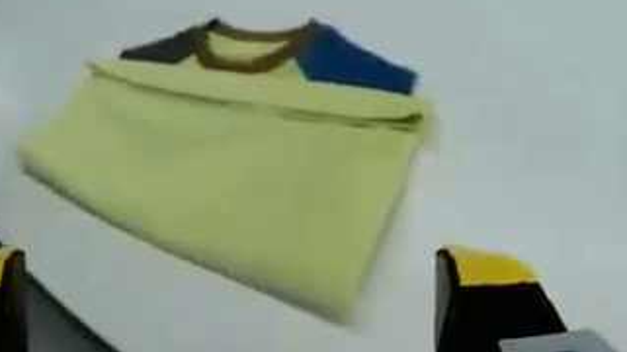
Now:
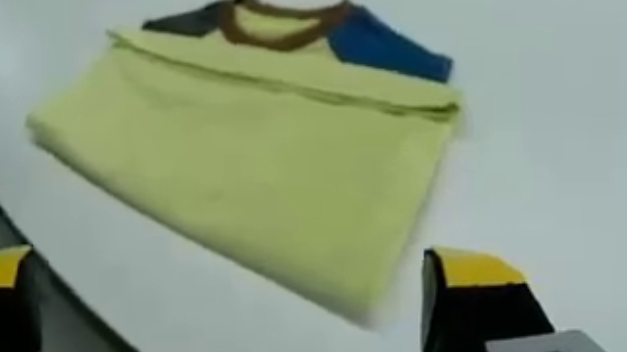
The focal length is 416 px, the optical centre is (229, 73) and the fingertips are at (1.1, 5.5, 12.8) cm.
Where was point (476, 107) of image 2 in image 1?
[442, 116]
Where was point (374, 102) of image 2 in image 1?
[341, 117]
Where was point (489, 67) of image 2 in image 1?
[457, 77]
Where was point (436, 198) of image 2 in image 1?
[406, 205]
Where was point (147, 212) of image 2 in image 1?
[134, 232]
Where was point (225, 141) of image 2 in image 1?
[203, 162]
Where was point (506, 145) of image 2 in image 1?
[473, 150]
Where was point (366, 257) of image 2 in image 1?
[342, 263]
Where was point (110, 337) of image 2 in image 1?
[100, 346]
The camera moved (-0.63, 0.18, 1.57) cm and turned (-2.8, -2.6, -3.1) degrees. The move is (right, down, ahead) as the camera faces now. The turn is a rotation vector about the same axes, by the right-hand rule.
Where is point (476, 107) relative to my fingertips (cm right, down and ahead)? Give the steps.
In image 1: (442, 116)
Lens distortion: too large to triangulate
Depth by eye ≈ 24.3 cm
Right of the camera ≈ 16.6 cm
Down from the camera ≈ 2.3 cm
From the fingertips = (right, down, depth) - fingertips = (16.6, 2.3, 24.3) - (1.1, 5.5, 12.8) = (15.5, -3.2, 11.5) cm
Between the fingers? no
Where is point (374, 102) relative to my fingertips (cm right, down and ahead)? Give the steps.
In image 1: (341, 117)
Lens distortion: too large to triangulate
Depth by eye ≈ 27.0 cm
Right of the camera ≈ 9.8 cm
Down from the camera ≈ 2.0 cm
From the fingertips = (right, down, depth) - fingertips = (9.8, 2.0, 27.0) - (1.1, 5.5, 12.8) = (8.7, -3.5, 14.2) cm
Between the fingers? no
